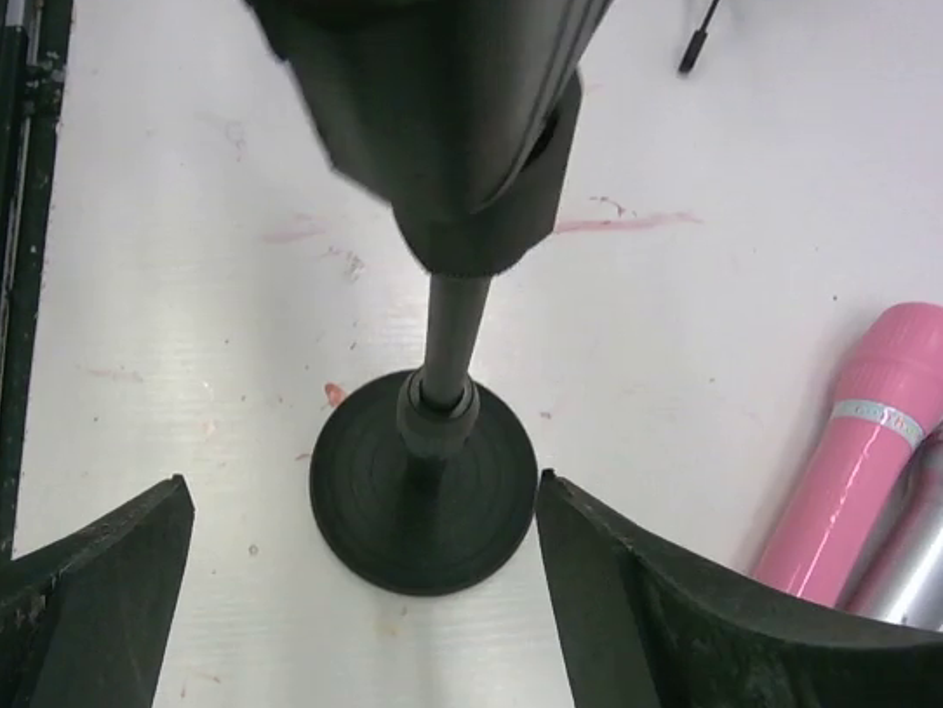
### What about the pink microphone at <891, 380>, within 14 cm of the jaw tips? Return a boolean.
false

